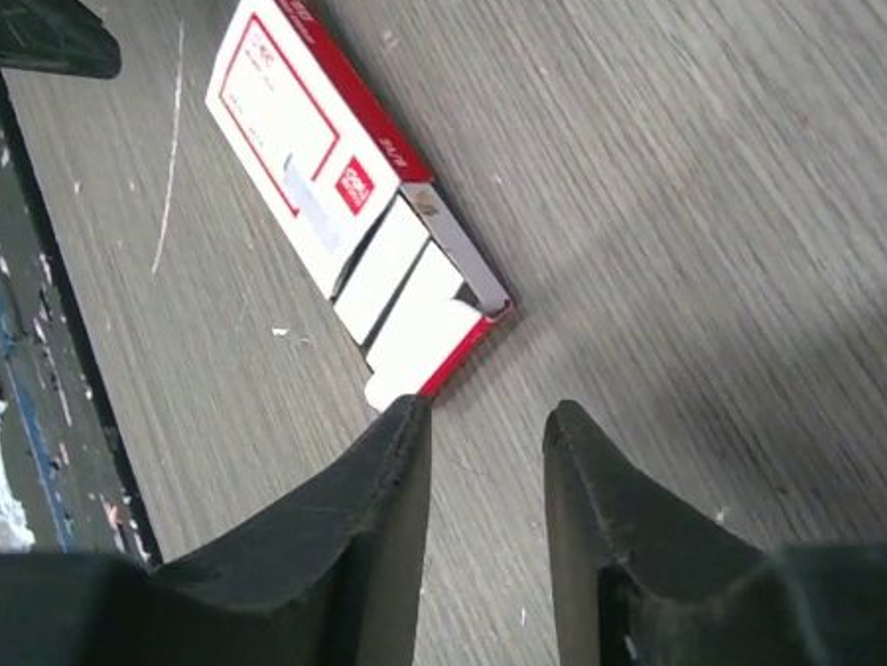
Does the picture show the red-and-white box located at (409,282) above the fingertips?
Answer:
yes
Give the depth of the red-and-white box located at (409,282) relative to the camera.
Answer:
around 179 mm
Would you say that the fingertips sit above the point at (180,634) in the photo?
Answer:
yes
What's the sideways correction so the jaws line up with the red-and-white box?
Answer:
left: 16 mm
